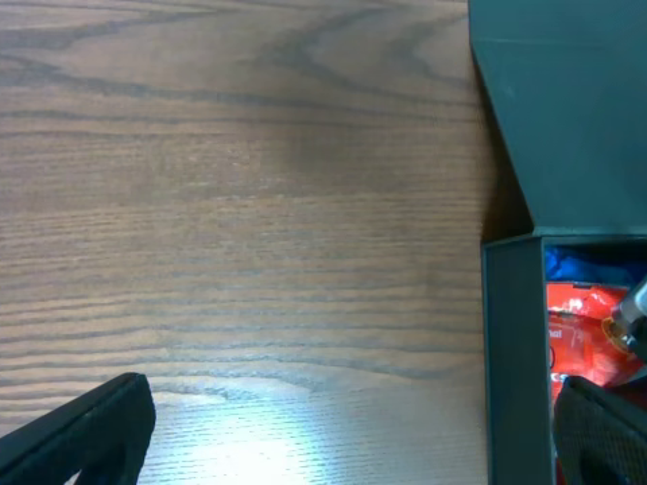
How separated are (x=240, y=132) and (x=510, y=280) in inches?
8.66

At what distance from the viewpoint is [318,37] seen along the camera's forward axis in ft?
1.12

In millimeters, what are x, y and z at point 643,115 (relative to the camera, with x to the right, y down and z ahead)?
(239, -95, 310)

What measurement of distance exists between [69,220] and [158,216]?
0.06 metres

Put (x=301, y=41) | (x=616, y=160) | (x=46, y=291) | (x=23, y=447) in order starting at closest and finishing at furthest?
(x=23, y=447)
(x=616, y=160)
(x=46, y=291)
(x=301, y=41)

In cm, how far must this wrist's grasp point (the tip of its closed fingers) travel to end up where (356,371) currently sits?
23.1

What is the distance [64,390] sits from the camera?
307mm

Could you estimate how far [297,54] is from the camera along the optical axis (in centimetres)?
33.8

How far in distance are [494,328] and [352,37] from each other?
0.810ft

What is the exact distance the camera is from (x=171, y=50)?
334 millimetres

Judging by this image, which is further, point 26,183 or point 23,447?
point 26,183

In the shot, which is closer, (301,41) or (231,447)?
(231,447)

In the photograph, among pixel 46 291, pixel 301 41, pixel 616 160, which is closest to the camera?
pixel 616 160

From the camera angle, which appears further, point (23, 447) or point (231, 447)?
point (231, 447)

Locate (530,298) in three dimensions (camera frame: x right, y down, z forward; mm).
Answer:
(129, 35, 264)

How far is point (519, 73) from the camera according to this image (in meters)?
0.33

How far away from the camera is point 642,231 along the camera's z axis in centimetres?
25.5

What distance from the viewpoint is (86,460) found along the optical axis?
0.08m

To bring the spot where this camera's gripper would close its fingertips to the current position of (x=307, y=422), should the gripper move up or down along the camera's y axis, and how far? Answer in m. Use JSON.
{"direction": "down", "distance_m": 0.095}

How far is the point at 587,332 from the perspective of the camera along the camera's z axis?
0.936 feet

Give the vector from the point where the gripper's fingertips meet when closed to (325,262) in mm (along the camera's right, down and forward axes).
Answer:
(-3, -19, 229)

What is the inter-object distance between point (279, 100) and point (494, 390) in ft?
0.88

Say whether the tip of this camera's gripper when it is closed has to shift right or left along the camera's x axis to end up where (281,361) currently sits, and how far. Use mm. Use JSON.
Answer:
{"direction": "left", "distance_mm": 35}

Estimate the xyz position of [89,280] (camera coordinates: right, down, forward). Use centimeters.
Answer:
(-16.3, 2.7, 31.5)

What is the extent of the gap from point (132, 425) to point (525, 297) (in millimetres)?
245

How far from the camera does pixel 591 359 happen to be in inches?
11.15

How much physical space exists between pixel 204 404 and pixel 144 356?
0.05 m
